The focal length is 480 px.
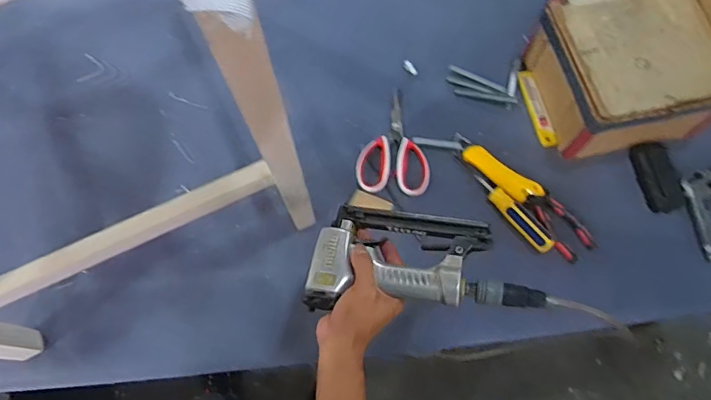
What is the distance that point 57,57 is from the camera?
2.788 ft

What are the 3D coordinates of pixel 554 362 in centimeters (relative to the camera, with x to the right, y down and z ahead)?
(52.9, 43.3, 127.9)

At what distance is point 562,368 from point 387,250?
3.025 feet

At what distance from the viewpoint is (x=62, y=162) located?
802 mm

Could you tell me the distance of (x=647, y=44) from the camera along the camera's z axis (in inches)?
27.89

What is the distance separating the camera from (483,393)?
131.0 cm

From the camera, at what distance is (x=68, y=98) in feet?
2.737

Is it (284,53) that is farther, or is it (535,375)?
(535,375)

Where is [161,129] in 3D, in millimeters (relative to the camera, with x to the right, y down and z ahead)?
(-324, -118, 801)

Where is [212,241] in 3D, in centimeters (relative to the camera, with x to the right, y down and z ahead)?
(-21.7, 6.3, 73.0)

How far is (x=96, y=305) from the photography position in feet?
2.337

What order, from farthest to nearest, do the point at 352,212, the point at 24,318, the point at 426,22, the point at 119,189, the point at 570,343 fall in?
the point at 570,343
the point at 426,22
the point at 119,189
the point at 24,318
the point at 352,212

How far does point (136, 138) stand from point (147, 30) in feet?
0.637

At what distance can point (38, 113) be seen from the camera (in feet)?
2.720

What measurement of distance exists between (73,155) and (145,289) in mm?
277

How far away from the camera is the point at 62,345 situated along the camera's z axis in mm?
706

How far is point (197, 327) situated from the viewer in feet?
2.351

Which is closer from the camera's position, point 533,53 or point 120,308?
point 120,308

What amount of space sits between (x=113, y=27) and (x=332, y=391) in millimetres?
740

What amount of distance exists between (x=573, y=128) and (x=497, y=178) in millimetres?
145

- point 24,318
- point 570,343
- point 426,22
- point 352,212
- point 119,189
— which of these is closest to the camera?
point 352,212

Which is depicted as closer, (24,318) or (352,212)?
(352,212)

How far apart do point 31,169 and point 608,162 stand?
95.1 centimetres
